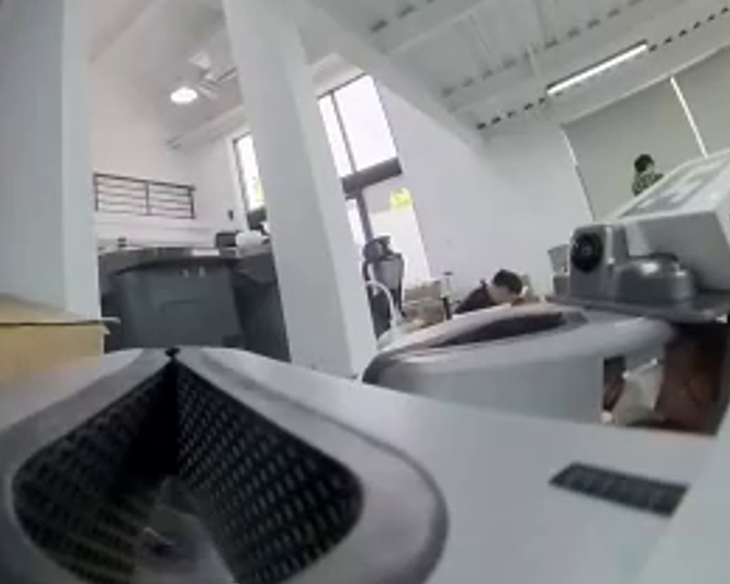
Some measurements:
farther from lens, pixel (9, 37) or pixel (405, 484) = Pixel (9, 37)
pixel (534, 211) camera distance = 6105mm
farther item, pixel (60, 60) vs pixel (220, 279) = Pixel (220, 279)
